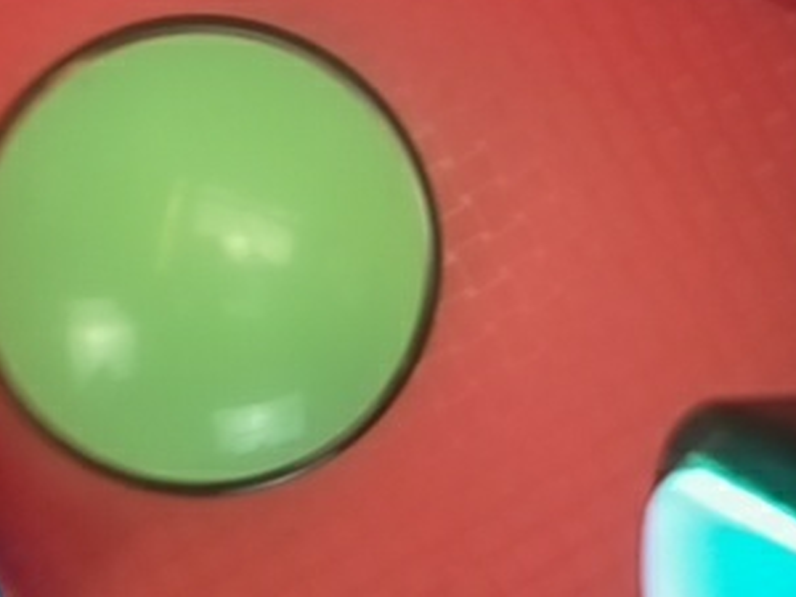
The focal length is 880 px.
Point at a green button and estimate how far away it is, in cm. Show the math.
Position in the image: (205, 234)
Edge pixels: (202, 22), (202, 486)
Size in the image = 486 - 22 = 464 px
Physical size ~ 7.3 cm
Depth = focal length * physical size / size in the image = 880 * 7.3 / 464 = 13.8 cm
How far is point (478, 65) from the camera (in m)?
0.18
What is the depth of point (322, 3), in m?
0.17
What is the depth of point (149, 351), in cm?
13.5
